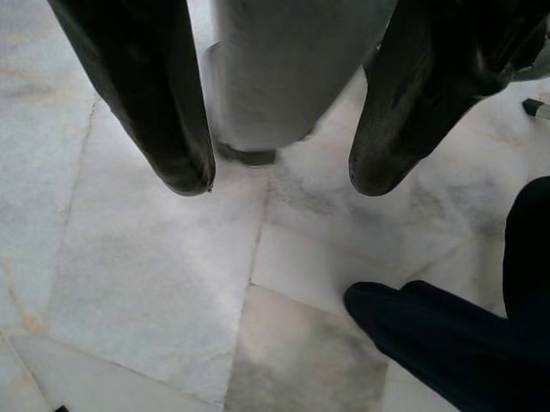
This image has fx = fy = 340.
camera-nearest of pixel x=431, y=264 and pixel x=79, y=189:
pixel x=79, y=189
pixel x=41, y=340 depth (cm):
53.0
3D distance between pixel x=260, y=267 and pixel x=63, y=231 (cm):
32.2
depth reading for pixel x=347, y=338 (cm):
60.9
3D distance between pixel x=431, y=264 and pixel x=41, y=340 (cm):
67.8
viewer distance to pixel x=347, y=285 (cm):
61.0
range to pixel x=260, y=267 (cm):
58.4
